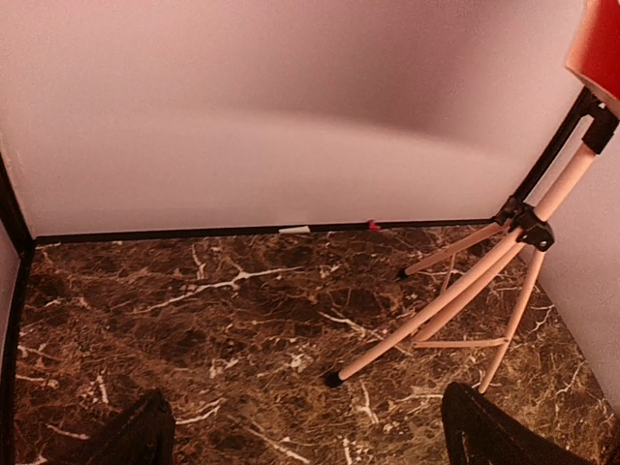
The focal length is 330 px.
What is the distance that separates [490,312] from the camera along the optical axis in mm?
605

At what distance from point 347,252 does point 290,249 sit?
11.0 cm

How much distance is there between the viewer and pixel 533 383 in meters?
0.50

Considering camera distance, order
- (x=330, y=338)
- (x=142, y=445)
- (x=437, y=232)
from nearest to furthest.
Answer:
(x=142, y=445) → (x=330, y=338) → (x=437, y=232)

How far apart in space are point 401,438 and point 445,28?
602 mm

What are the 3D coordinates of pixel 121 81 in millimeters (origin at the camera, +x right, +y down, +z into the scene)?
(-226, -190, 345)

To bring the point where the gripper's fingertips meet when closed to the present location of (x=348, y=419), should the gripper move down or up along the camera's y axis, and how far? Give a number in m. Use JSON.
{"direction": "down", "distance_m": 0.196}

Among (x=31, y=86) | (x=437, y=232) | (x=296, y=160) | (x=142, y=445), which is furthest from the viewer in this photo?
(x=437, y=232)

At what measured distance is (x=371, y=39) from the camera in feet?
1.31

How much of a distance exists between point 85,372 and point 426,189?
0.71 meters

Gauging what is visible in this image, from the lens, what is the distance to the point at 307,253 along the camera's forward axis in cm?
58.9

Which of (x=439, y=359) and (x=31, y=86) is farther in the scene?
(x=439, y=359)

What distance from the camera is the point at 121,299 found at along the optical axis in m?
0.43

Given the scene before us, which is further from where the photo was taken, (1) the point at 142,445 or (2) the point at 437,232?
(2) the point at 437,232

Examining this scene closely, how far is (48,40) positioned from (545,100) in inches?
36.58

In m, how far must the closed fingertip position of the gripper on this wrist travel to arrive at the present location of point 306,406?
0.35

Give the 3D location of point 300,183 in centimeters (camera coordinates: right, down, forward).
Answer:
(-0.2, -8.7, 57.0)

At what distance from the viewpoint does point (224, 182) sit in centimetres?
51.5

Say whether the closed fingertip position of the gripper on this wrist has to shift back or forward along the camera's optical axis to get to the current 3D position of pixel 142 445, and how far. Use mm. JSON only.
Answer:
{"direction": "back", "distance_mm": 21}

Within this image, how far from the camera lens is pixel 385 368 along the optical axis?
0.47m

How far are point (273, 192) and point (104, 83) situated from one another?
12.82 inches

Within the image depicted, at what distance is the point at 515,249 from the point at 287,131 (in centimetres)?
35.1

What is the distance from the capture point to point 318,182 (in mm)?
580

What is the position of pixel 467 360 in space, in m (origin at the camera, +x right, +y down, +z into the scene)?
(0.292, 0.224, 0.507)

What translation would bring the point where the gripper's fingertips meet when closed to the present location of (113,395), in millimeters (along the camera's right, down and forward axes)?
(-235, 146, 241)

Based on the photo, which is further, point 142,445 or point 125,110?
point 125,110

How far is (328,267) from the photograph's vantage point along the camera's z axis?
0.58 metres
